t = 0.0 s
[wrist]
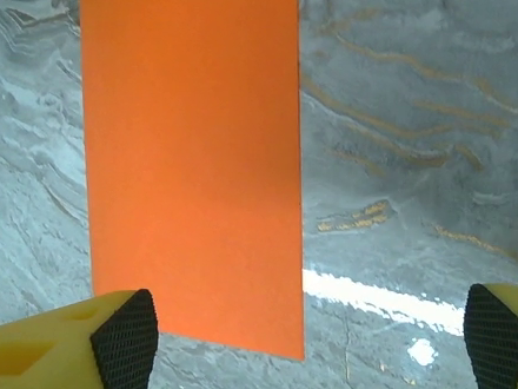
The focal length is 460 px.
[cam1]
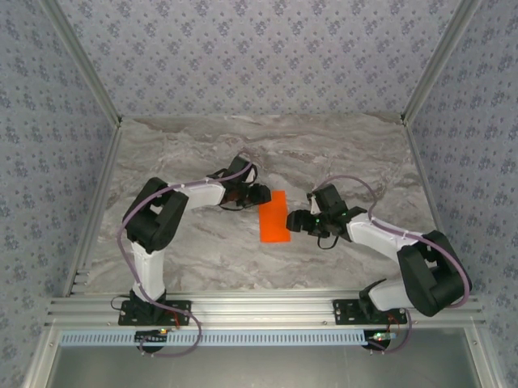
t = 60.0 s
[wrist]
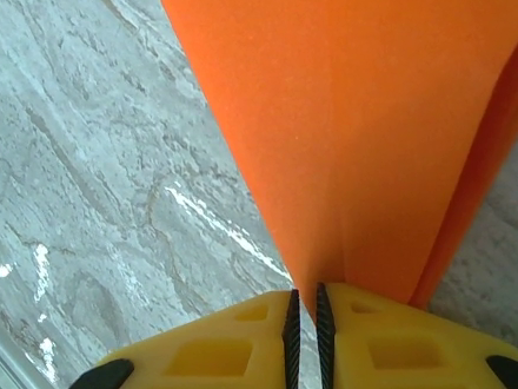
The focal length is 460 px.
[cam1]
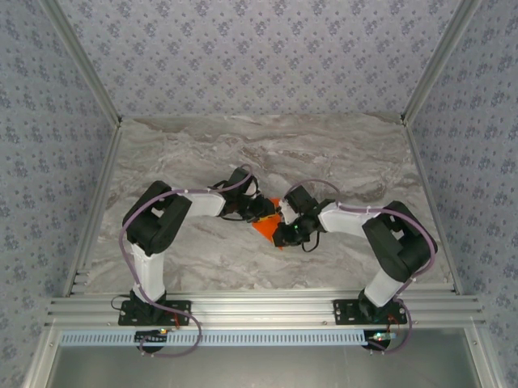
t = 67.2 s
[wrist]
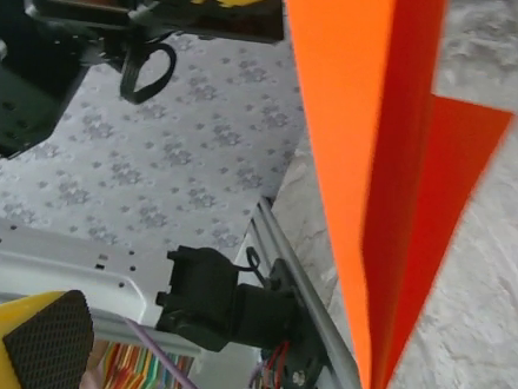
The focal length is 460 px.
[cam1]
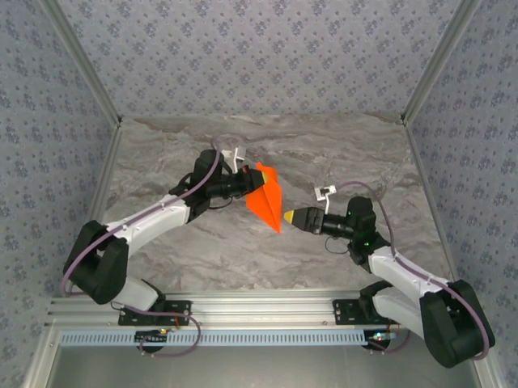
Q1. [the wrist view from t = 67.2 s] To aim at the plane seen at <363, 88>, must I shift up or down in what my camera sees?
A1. up

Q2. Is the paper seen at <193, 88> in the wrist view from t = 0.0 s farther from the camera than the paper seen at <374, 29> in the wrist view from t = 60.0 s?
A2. yes

